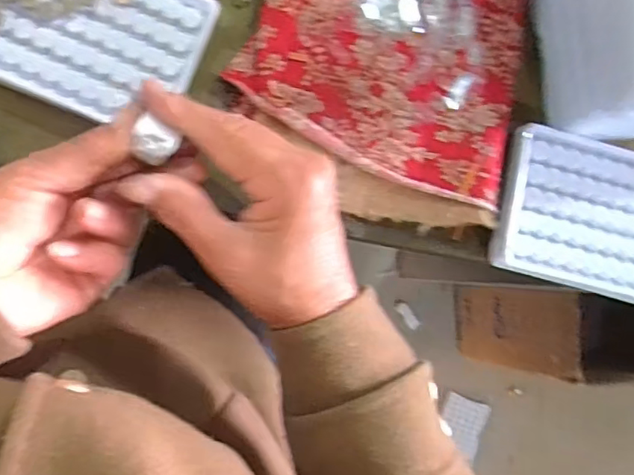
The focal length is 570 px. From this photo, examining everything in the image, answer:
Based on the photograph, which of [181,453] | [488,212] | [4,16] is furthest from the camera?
[488,212]

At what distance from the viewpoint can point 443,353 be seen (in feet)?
3.686

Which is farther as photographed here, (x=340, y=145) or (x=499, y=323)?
(x=499, y=323)

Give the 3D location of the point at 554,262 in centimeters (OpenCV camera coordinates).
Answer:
(14.8, 1.6, 37.5)

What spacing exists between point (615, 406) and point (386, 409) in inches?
41.04

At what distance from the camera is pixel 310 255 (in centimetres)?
26.2

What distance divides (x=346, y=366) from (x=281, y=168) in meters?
0.101

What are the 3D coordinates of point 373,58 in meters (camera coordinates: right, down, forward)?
(0.033, -0.110, 0.361)

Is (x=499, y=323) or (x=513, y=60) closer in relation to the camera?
(x=513, y=60)

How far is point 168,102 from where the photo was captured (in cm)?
25.3

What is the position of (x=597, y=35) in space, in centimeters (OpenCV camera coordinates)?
(15.8, -11.5, 34.5)

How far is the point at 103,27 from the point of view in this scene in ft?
1.049

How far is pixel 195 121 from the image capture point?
9.93 inches

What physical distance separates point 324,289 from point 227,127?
0.289 ft

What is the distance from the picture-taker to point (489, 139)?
371 mm

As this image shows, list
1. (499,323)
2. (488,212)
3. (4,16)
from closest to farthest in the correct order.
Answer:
(4,16) < (488,212) < (499,323)

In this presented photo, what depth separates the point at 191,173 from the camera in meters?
0.265

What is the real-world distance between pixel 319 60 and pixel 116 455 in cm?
25.0

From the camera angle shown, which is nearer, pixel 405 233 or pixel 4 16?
pixel 4 16

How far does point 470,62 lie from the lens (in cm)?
37.4

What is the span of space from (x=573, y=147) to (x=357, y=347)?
0.702ft

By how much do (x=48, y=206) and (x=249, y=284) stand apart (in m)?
0.095

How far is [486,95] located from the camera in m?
0.374
